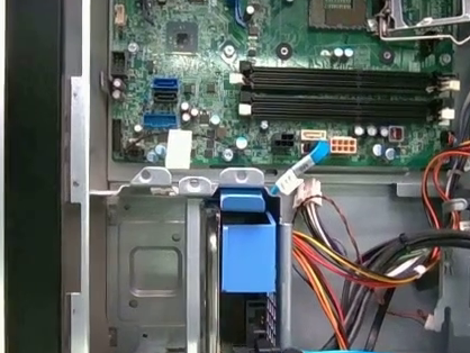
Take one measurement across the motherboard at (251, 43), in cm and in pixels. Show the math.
True size ≈ 24.9 cm
Edges: (109, 43), (453, 45)
Size in the image = √((453 - 109)² + (45 - 43)²) = 344 px
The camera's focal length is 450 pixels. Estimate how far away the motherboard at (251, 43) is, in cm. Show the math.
Distance = focal length × true size / size in the image = 450 × 24.9 / 344 = 32.6 cm
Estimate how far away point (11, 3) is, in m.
0.151
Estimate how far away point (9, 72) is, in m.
0.151
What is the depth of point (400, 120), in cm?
32.0
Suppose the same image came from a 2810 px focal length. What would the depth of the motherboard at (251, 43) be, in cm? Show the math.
Distance = focal length × true size / size in the image = 2810 × 24.9 / 344 = 203.4 cm
